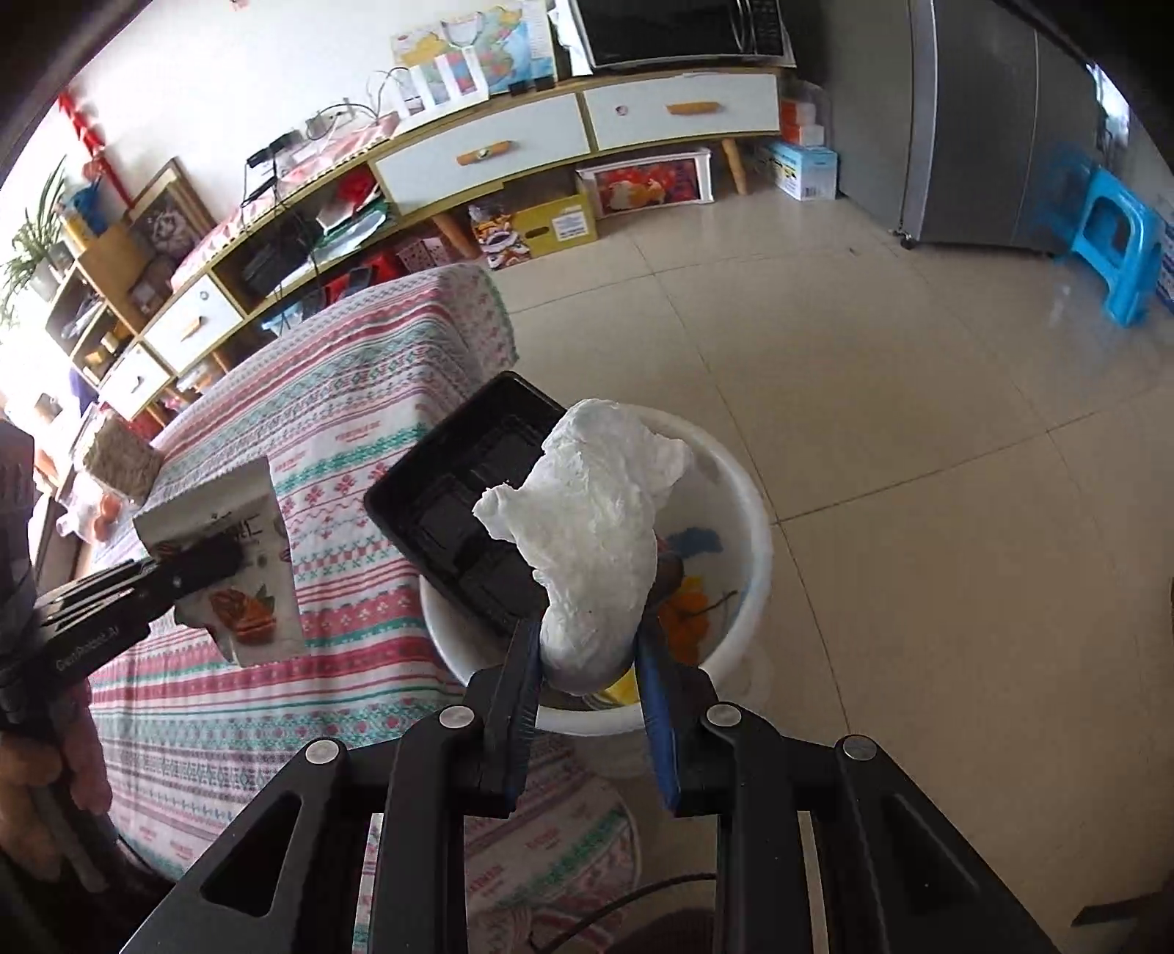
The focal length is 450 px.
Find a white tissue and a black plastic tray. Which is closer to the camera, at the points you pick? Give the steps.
White tissue: pixel (580, 518), depth ≈ 11.5 cm
Black plastic tray: pixel (491, 442), depth ≈ 24.3 cm
Comparison: 11.5 < 24.3
Closer to the camera: white tissue
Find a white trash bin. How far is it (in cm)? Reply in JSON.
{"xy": [715, 498], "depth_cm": 26.2}
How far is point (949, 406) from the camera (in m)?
0.547
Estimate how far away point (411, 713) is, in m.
0.201
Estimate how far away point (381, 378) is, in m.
0.336
